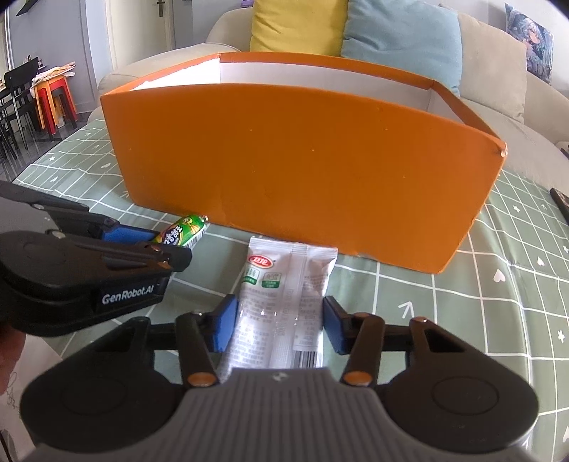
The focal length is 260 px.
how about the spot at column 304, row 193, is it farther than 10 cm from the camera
yes
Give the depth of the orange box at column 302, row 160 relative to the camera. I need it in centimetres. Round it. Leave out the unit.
15
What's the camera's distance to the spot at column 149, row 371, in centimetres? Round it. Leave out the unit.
5
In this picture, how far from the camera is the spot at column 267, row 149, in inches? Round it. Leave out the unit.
6
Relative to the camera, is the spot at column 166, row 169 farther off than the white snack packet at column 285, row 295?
yes
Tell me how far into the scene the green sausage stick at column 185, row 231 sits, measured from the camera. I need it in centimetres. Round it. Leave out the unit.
19
